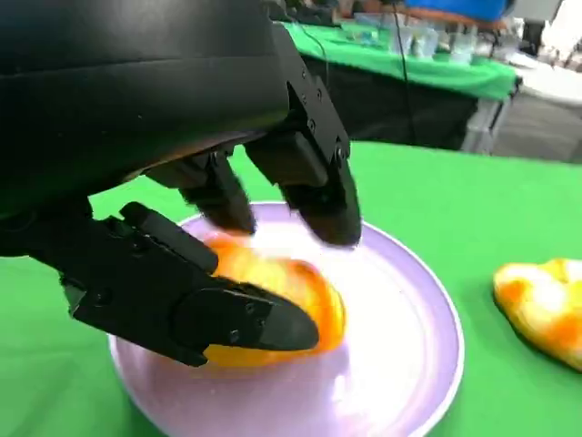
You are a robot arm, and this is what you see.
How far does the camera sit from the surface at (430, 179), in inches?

17.5 inches.

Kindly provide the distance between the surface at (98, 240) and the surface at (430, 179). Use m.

0.423 metres.

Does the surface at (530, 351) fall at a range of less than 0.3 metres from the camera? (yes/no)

Yes.

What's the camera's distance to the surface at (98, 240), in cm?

8.3 centimetres.

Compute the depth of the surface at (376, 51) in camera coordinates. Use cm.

84.8 centimetres.

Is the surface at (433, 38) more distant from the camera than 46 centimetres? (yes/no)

Yes.

